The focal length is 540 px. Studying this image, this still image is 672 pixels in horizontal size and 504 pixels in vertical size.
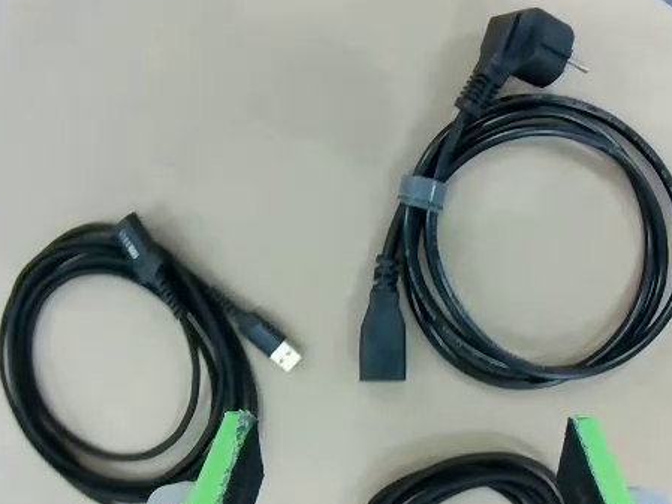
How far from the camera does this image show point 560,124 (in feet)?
0.839

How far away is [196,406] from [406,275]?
0.131 m

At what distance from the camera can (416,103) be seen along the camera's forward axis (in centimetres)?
26.5

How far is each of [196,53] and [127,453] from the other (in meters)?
0.224

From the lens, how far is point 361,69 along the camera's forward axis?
0.265 meters

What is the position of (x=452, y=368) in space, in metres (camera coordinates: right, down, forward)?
(0.059, 0.060, 0.269)

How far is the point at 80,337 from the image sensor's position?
0.279 m

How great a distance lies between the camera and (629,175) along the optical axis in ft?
0.837

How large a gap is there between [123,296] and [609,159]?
0.270 metres

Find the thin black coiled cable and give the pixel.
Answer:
(458,473)

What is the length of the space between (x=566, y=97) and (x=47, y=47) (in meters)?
0.295

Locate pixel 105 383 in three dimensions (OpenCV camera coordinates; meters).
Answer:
(-0.130, 0.072, 0.279)

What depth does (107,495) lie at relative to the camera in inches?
10.53

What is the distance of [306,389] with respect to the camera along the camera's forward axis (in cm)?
27.3

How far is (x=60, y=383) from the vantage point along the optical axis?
280mm
